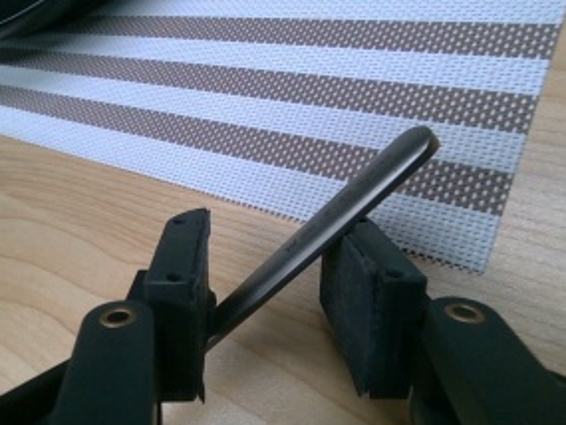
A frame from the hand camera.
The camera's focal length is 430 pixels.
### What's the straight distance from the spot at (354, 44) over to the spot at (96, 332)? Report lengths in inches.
4.6 in

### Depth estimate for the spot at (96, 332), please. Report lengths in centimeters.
6.0 cm

